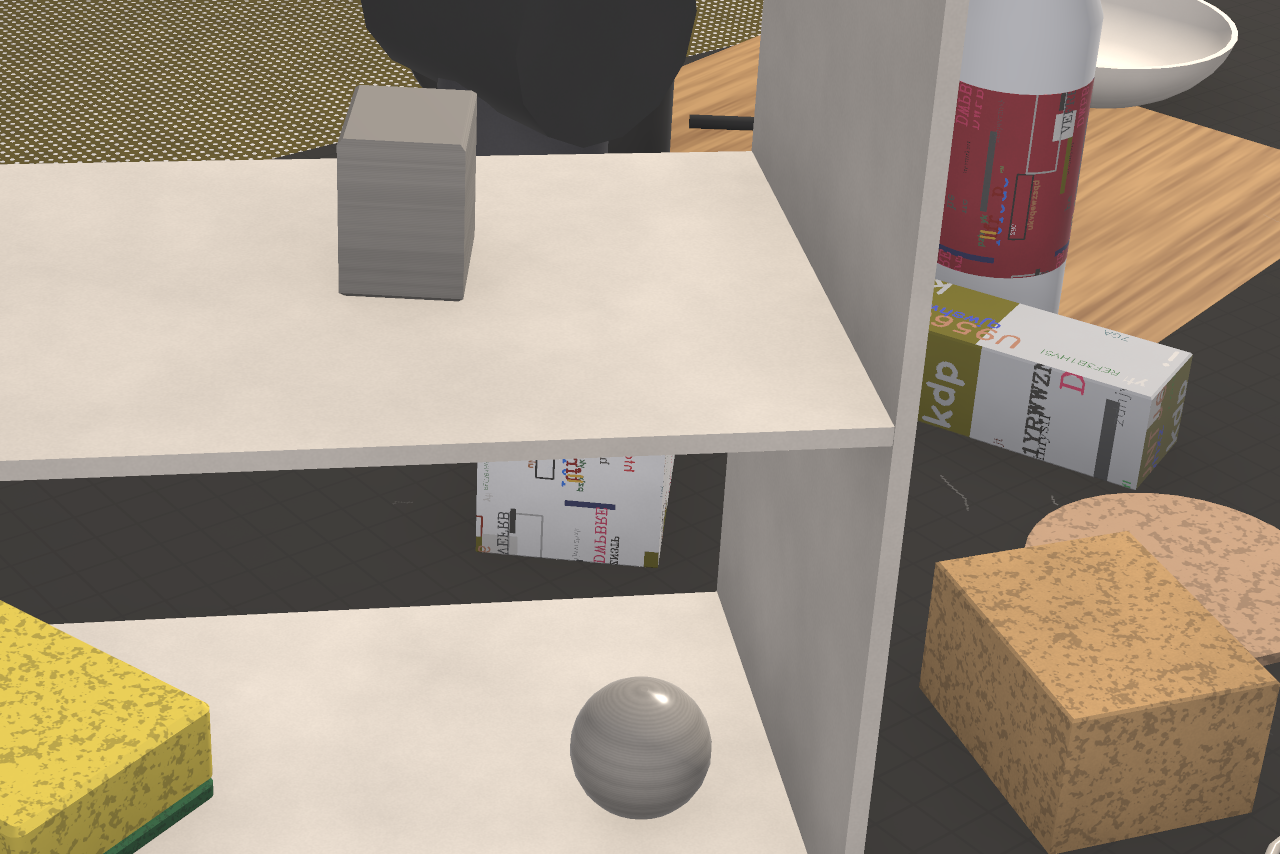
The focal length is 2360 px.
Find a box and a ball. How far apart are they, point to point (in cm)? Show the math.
Box: at (1095, 690), depth ≈ 66.0 cm
Ball: at (640, 747), depth ≈ 64.4 cm
Offset across the image ≈ 12.8 cm
Depth offset = 66.0 - 64.4 = 1.6 cm
Distance = √(offset across the image² + depth offset²) = √(12.8² + 1.6²) = 12.9 cm
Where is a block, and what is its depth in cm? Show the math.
Location: (406, 193)
Edges: (403, 298), (408, 87)
Size in the image = √((408 - 403)² + (298 - 87)²) = 211 px
True size ≈ 5.5 cm
Depth = focal length · true size / size in the image = 2360 · 5.5 / 211 = 61.5 cm
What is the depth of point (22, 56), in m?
3.522
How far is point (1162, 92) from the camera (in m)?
1.148
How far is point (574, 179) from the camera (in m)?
0.671
